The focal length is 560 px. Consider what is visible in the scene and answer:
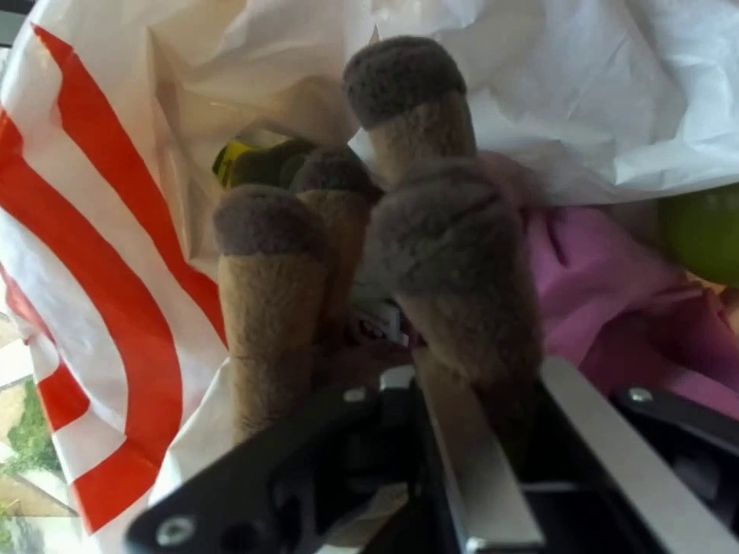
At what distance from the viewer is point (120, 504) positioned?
0.225m

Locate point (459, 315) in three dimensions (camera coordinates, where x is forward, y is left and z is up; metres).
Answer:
(0.106, -0.017, -0.007)

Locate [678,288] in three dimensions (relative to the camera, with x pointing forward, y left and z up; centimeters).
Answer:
(21.8, -11.7, -0.4)

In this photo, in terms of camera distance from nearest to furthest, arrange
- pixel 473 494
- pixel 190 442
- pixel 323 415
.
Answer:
pixel 473 494
pixel 323 415
pixel 190 442

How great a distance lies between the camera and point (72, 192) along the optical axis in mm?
208

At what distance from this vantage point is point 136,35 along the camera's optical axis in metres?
0.208

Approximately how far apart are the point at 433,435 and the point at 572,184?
0.138 meters

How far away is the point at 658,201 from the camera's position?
0.689ft

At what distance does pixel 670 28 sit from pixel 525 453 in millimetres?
149

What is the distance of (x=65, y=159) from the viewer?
207 millimetres

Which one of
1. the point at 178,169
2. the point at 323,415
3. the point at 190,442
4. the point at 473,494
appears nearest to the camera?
the point at 473,494

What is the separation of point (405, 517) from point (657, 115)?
6.24 inches

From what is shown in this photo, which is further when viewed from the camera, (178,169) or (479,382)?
(178,169)

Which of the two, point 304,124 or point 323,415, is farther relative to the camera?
point 304,124

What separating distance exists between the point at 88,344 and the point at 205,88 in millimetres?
110

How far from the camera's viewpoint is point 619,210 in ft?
0.715

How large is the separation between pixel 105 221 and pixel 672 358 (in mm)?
227

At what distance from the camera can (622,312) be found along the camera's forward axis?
22.1 cm

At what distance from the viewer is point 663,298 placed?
21.8cm

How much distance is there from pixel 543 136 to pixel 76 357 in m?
0.188

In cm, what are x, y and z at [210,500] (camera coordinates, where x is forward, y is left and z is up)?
(8.5, 2.4, -3.4)

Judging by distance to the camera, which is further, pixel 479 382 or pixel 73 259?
pixel 73 259

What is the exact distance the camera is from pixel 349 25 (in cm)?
20.5
